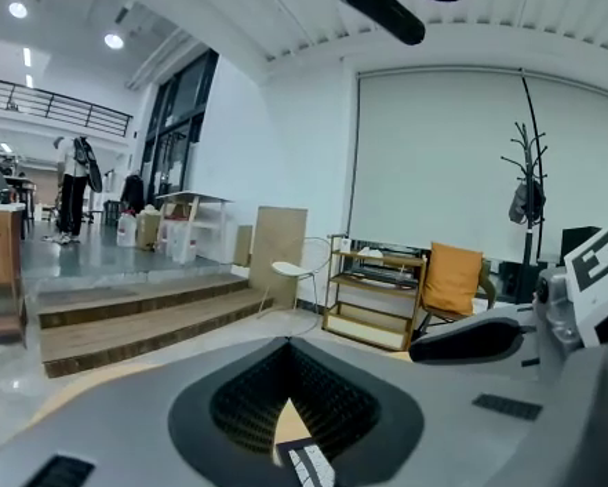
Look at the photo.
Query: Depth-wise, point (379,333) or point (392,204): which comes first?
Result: Of point (379,333) and point (392,204), the shallower in depth is point (379,333).
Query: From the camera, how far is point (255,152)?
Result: Looking through the camera, point (255,152) is about 2.35 metres away.
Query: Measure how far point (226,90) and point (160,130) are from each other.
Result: Point (160,130) lies at a distance from point (226,90) of about 2.00 metres.
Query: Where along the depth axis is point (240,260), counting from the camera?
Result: The camera is separated from point (240,260) by 2.34 metres.
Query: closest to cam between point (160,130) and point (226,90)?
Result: Between point (160,130) and point (226,90), the lens is nearest to point (226,90).
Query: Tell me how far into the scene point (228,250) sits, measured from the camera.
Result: The scene depth at point (228,250) is 2.40 metres.
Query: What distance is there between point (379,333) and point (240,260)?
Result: The distance from point (379,333) to point (240,260) is 1.65 metres.
